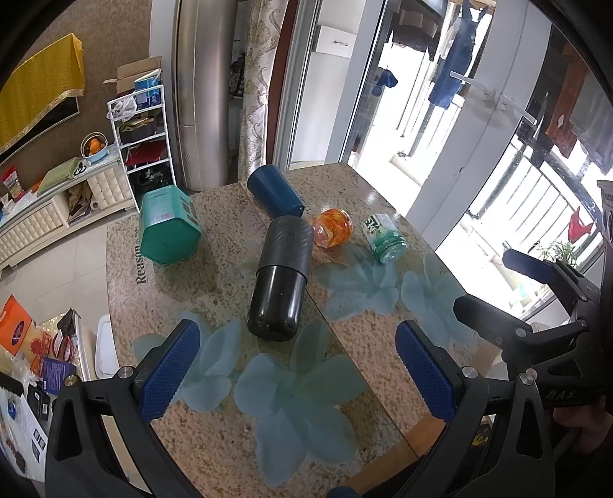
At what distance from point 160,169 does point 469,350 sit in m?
1.779

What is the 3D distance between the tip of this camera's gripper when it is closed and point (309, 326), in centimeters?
22.7

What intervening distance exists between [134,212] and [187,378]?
153.9 cm

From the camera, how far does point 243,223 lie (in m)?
0.447

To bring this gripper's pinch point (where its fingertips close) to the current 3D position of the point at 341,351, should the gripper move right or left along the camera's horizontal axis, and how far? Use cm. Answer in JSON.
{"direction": "right", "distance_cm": 6.0}

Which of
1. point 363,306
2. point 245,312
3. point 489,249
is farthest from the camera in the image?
point 489,249

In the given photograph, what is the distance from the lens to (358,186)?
0.591 metres

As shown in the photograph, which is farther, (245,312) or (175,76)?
(175,76)

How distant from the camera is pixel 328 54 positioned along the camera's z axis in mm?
1073

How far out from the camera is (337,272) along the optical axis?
41.4 cm

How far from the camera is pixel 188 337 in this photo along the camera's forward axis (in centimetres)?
9.9

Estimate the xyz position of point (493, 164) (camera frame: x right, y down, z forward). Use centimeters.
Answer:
(55.6, -26.0, 47.4)

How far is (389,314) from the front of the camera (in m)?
0.378

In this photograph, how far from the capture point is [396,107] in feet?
6.044

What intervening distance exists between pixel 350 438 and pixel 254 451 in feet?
0.428

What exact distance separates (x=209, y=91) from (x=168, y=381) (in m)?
1.433

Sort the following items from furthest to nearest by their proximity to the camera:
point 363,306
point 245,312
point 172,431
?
point 363,306 > point 245,312 > point 172,431

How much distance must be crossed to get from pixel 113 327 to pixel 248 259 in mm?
266

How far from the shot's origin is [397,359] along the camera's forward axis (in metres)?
0.329

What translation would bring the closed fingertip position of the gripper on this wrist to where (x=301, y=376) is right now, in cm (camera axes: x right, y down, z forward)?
(0.0, 13.4, 16.5)

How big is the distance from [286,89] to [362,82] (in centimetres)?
63.3

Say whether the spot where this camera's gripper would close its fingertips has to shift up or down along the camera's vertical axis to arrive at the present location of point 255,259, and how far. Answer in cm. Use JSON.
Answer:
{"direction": "up", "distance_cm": 2.6}

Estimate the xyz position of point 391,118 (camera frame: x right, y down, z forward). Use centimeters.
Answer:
(89.2, -135.1, 193.7)

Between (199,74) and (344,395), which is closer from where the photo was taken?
(344,395)

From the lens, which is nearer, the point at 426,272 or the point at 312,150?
the point at 426,272

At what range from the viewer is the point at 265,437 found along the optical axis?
0.769 ft

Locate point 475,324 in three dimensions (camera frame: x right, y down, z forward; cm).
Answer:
(10.0, 4.0, 10.4)
